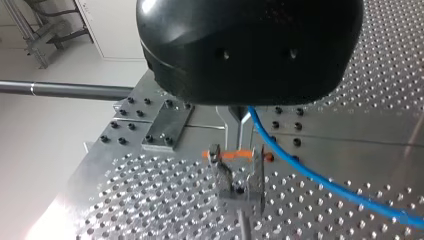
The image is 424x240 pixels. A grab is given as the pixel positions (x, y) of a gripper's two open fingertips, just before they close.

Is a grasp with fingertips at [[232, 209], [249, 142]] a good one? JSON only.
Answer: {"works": true}

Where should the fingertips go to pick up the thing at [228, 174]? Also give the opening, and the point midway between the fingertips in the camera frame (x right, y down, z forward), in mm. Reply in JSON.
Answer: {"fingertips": [[195, 145], [287, 206]], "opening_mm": 75, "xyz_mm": [13, 27, 189]}

